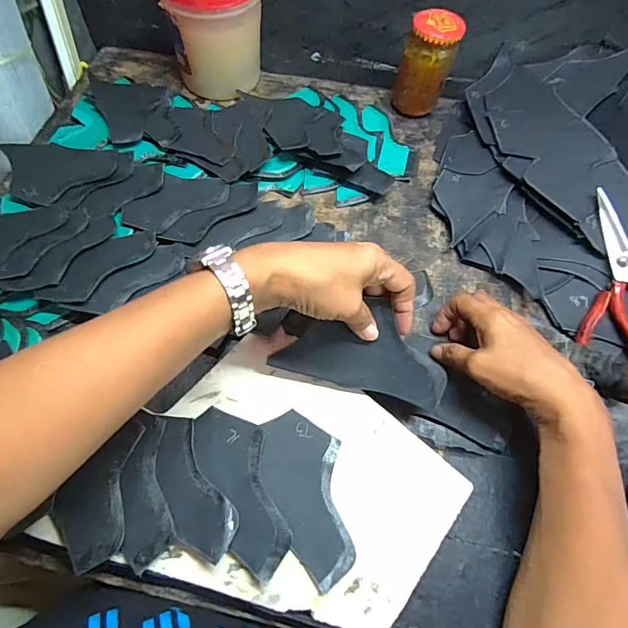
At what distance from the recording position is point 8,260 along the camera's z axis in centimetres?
37.6

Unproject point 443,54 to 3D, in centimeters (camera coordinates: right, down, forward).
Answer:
(15.0, -30.6, 46.9)

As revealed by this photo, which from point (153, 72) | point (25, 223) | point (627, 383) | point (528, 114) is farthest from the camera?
point (153, 72)

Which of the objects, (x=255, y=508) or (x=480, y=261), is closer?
(x=255, y=508)

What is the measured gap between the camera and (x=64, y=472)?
0.21 meters

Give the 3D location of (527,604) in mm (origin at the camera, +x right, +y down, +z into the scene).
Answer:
(141, 193, 290)

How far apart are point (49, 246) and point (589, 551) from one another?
1.651 ft

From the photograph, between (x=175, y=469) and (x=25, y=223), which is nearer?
(x=175, y=469)

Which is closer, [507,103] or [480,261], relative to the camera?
[480,261]

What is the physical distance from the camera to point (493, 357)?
1.061 feet

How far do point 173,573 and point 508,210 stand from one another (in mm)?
462

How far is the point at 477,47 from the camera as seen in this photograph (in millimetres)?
533

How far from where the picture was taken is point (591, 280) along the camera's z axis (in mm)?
413

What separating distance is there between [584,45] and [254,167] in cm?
45.2

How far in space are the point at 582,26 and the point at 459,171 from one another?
0.25 metres

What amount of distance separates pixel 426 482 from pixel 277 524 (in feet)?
0.40

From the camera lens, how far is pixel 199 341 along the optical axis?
242 mm

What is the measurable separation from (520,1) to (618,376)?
1.468 ft

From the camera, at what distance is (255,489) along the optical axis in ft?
0.99

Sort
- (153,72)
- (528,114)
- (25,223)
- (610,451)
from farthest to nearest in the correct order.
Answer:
(153,72), (528,114), (25,223), (610,451)

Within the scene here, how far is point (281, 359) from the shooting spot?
340mm

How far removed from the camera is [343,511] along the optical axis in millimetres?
313

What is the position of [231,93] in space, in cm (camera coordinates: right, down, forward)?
(-11.4, -30.0, 52.6)
